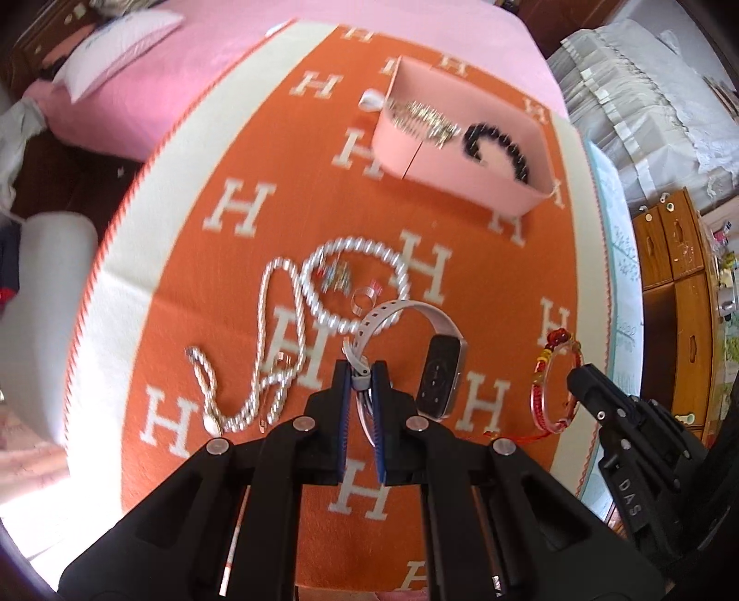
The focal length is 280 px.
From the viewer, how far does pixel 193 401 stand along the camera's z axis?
6.31 inches

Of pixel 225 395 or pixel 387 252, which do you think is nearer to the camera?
pixel 225 395

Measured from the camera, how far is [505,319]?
0.218 metres

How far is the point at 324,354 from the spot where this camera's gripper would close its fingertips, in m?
0.061

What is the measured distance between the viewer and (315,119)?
23.4 cm

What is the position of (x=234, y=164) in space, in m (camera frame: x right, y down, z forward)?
(-0.108, -0.108, 0.208)

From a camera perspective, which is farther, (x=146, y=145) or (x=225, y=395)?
(x=146, y=145)

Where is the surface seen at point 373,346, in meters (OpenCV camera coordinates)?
(0.007, 0.038, 0.193)

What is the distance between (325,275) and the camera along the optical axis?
197 millimetres

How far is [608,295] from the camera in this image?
0.259 metres

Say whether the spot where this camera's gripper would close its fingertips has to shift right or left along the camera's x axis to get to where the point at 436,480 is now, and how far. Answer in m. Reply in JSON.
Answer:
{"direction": "right", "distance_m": 0.018}

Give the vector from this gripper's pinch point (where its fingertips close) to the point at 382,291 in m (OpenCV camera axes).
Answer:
(0.015, -0.035, 0.072)

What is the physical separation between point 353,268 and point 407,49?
363 mm

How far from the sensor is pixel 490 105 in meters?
0.242

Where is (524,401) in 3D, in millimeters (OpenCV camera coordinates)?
(140, 95, 204)

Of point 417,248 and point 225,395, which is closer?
point 225,395

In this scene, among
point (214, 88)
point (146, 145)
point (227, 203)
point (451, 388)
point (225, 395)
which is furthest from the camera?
point (146, 145)

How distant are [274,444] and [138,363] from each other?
0.167 metres

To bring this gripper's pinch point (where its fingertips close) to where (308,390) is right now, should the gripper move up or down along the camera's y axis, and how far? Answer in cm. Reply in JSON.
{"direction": "down", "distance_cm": 3.1}

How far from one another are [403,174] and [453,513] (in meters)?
0.235

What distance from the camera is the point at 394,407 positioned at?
0.296ft

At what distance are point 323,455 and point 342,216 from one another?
0.177 metres

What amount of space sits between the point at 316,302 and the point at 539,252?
0.723 ft

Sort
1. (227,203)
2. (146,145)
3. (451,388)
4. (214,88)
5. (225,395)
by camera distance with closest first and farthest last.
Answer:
(451,388)
(225,395)
(227,203)
(214,88)
(146,145)

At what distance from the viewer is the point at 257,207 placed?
0.202 meters

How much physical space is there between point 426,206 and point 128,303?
0.255 meters

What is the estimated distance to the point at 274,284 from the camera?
0.191m
